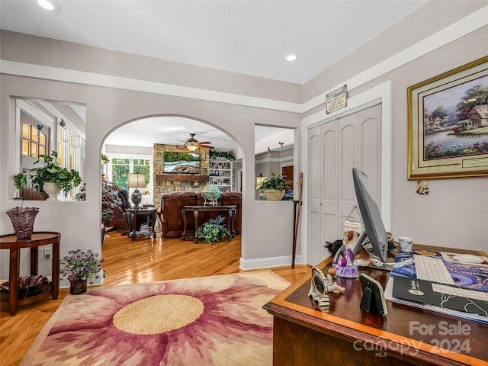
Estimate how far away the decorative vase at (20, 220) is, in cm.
227.7
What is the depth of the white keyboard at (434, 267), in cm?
102.9
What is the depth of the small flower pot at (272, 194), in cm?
364.1
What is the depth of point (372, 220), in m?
1.021
